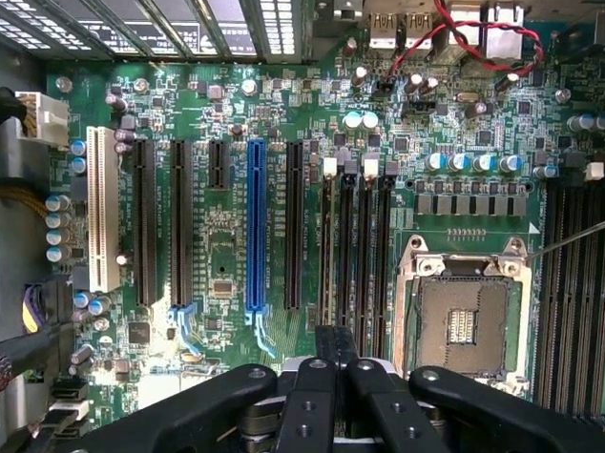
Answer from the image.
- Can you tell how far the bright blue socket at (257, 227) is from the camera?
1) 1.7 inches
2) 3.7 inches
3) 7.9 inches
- 3
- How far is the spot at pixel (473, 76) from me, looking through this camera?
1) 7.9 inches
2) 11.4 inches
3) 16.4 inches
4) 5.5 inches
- 1
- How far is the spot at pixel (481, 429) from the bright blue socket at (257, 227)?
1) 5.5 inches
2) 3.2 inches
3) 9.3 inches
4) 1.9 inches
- 1
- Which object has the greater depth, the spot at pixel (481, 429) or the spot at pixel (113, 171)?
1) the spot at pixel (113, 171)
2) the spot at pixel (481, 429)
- 1
